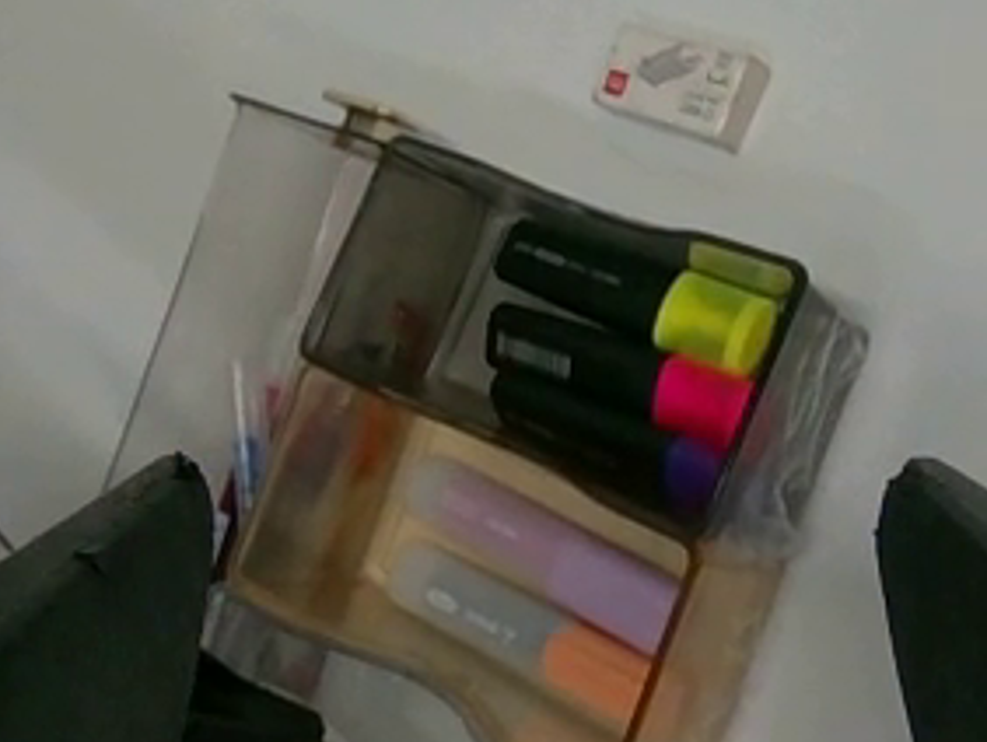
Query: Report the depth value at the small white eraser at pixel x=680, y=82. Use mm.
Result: The camera is 456 mm from the small white eraser at pixel x=680, y=82.
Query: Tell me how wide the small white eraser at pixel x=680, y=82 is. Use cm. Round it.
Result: I'd put it at 3 cm.
